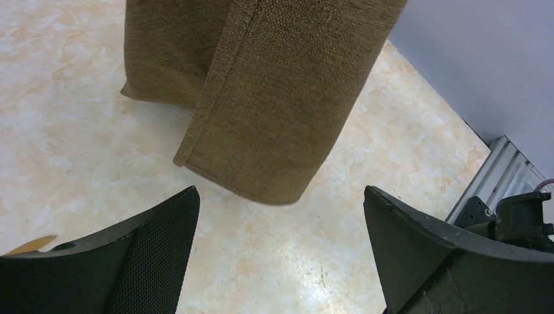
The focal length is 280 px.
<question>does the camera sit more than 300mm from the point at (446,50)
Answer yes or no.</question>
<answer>yes</answer>
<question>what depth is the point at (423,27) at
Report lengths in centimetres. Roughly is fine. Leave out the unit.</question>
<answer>63</answer>
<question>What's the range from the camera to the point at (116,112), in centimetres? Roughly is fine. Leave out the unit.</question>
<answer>38</answer>
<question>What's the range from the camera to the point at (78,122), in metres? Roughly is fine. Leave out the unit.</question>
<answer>0.36</answer>
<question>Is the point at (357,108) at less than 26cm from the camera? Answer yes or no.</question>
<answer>no</answer>
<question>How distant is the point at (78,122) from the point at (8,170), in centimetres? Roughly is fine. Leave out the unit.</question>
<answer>9</answer>
